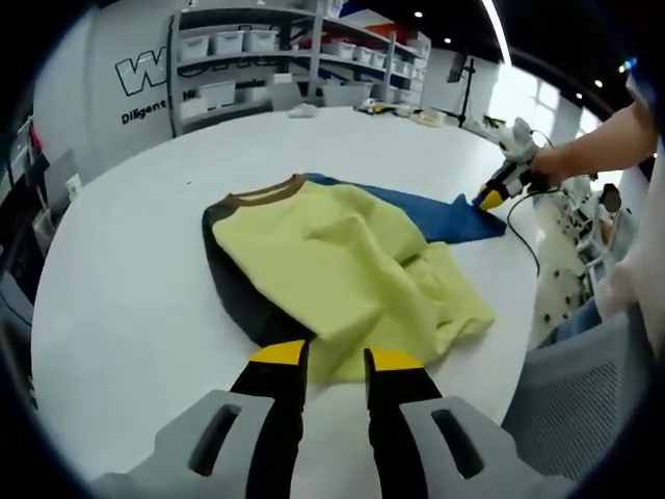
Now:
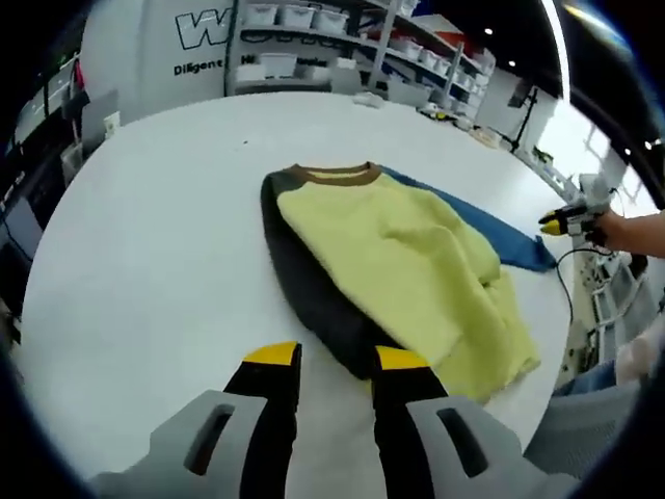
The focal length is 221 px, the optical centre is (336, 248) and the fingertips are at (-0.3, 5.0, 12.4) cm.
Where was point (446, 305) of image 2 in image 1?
[364, 286]
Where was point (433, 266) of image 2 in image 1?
[351, 254]
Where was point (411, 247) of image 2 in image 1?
[331, 242]
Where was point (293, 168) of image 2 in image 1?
[227, 198]
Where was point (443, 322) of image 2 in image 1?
[359, 303]
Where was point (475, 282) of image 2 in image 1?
[386, 259]
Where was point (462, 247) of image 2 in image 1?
[373, 230]
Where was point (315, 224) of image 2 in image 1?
[244, 243]
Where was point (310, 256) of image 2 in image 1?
[240, 273]
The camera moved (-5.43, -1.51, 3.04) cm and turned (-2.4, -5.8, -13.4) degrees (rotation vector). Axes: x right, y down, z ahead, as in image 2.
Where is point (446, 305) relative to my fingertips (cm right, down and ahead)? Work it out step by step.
Match in image 1: (364, 286)
Lens distortion: too large to triangulate
Estimated depth ~ 15.8 cm
Right of the camera ~ 8.8 cm
Down from the camera ~ 4.5 cm
From the fingertips = (right, down, depth) - fingertips = (8.8, 4.5, 15.8) - (-0.3, 5.0, 12.4) = (9.1, -0.5, 3.4) cm
Between the fingers? no
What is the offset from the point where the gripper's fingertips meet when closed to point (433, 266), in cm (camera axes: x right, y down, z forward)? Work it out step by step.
Match in image 1: (351, 254)
Lens distortion: too large to triangulate
Estimated depth ~ 18.3 cm
Right of the camera ~ 8.6 cm
Down from the camera ~ 1.6 cm
From the fingertips = (right, down, depth) - fingertips = (8.6, 1.6, 18.3) - (-0.3, 5.0, 12.4) = (8.9, -3.4, 5.9) cm
Between the fingers? no
